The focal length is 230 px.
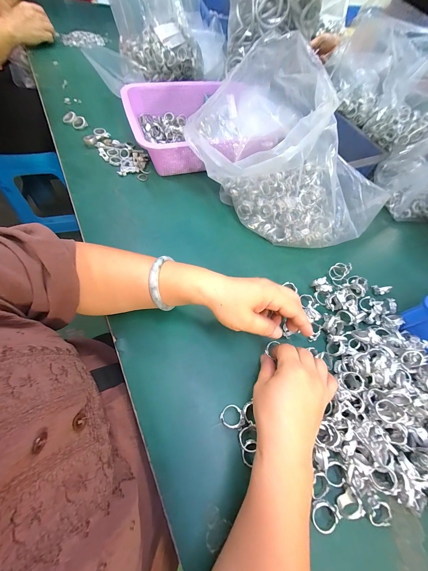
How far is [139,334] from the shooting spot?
0.311 meters

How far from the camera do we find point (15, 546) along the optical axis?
0.131 meters

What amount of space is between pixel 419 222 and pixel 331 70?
451 mm

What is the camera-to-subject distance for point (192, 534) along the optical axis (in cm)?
22.6

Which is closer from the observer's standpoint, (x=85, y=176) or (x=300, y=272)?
(x=300, y=272)

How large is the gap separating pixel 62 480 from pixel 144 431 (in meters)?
0.102

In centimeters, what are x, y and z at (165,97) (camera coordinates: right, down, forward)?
(-10.3, -40.0, 48.0)

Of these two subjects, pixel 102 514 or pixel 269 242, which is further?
pixel 269 242

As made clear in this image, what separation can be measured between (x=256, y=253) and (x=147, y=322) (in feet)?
0.714

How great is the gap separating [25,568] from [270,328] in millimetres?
242

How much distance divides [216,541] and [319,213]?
0.468m

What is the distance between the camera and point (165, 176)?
0.456 metres

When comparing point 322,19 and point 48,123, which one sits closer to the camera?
point 48,123

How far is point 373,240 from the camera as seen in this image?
1.482ft

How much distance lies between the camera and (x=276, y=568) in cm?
16.3

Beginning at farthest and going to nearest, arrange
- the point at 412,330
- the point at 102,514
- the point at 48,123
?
the point at 48,123, the point at 412,330, the point at 102,514

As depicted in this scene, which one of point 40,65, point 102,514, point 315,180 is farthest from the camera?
point 40,65

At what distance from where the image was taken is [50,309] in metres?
0.241

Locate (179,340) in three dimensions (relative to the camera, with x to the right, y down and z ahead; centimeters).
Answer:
(-4.8, 7.7, 31.8)

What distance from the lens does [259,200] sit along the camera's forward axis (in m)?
0.391

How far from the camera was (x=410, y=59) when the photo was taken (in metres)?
0.449

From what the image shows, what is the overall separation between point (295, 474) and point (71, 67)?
993 mm

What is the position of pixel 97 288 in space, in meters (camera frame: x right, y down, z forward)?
(-0.134, 0.004, 0.261)
